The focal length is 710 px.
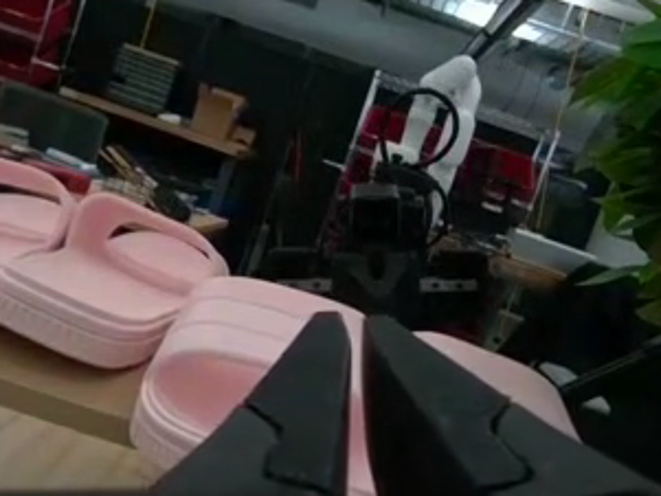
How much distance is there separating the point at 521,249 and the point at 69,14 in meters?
3.586

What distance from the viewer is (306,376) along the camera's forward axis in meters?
0.083

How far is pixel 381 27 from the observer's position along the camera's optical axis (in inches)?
191.87

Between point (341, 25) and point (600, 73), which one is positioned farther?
point (341, 25)

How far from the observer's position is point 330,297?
1.956 ft

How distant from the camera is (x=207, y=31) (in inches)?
189.11

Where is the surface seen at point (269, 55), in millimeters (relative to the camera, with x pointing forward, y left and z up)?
(4834, 428, 1316)

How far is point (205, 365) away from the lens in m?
0.275

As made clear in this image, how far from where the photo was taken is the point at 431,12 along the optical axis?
15.438 feet

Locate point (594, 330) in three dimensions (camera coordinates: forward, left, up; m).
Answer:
(2.360, -0.848, -0.266)

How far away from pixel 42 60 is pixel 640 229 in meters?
4.933

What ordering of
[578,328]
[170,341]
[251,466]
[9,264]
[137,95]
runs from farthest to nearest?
[137,95], [578,328], [9,264], [170,341], [251,466]

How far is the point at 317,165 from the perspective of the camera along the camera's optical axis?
188.16 inches

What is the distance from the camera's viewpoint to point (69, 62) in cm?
473.4

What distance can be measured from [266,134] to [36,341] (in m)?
4.586

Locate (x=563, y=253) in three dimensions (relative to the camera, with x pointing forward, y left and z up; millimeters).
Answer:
(2628, -837, -19)

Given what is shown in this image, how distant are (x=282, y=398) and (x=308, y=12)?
16.519 ft

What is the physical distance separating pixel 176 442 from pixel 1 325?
0.415 feet

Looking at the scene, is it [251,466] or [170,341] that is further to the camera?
[170,341]

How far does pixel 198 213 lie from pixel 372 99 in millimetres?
2613

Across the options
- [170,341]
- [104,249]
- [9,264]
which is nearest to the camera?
[170,341]

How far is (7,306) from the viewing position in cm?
31.4

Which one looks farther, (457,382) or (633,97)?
(633,97)
